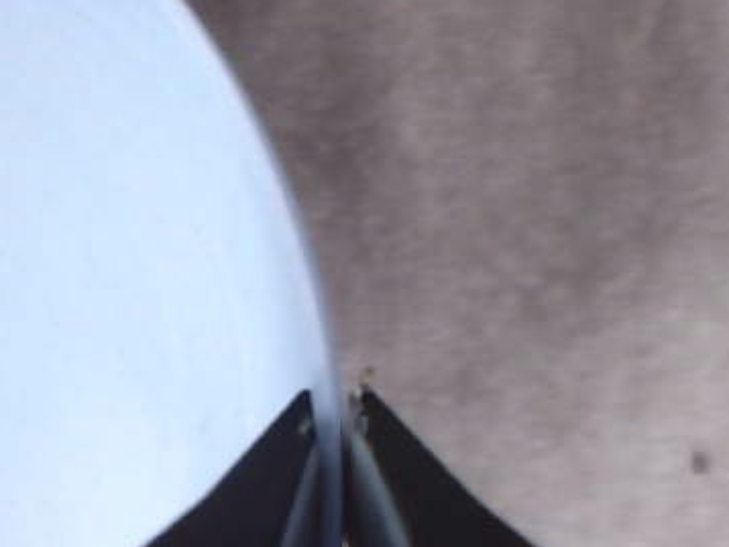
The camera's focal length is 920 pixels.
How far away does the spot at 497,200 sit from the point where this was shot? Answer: about 23.7 cm
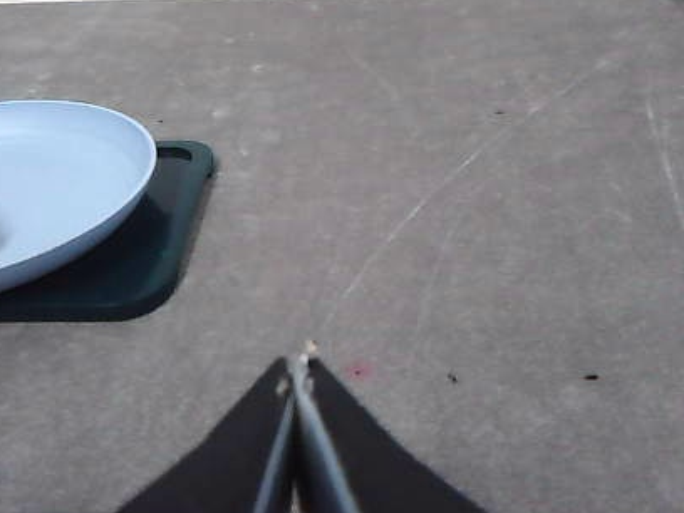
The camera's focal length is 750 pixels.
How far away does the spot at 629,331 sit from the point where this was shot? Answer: about 32.1 cm
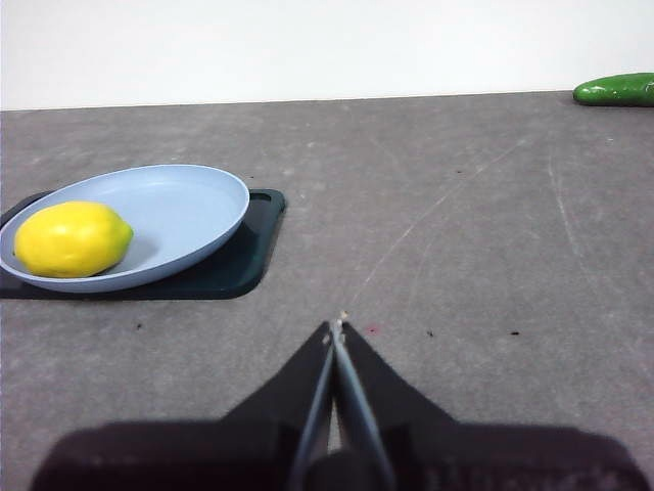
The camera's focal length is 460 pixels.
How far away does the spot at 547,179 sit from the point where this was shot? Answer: about 47.0 cm
